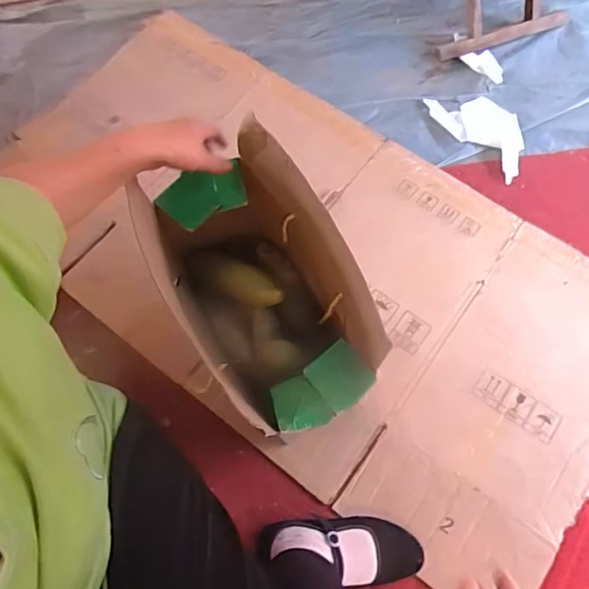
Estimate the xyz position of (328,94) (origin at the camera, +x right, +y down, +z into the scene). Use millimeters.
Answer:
(74, -433, 1083)

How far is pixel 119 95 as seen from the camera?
1.13 metres

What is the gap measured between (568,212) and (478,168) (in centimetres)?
18.7

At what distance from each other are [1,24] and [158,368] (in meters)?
0.96

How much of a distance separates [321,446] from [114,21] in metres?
1.05

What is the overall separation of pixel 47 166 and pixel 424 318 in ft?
2.10

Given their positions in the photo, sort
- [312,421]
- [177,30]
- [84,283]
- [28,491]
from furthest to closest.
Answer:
[177,30]
[84,283]
[312,421]
[28,491]

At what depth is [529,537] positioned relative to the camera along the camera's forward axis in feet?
2.47

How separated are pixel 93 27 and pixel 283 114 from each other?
0.51m

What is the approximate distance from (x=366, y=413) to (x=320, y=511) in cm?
16.9

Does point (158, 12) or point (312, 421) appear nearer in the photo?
point (312, 421)

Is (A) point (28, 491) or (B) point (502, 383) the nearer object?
(A) point (28, 491)

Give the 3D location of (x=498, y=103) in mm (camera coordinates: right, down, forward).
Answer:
(434, -406, 1065)

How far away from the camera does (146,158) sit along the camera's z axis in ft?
1.74

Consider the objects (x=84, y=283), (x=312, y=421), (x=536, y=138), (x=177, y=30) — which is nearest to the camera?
(x=312, y=421)

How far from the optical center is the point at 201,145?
0.59 meters

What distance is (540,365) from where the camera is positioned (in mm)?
857

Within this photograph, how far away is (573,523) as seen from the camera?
768 millimetres

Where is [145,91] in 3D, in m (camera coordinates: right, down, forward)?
(-0.333, -0.454, 1.125)

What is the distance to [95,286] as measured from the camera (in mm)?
928

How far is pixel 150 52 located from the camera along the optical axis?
114.4 centimetres

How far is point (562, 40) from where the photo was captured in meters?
1.13

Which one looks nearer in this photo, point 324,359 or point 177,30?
point 324,359
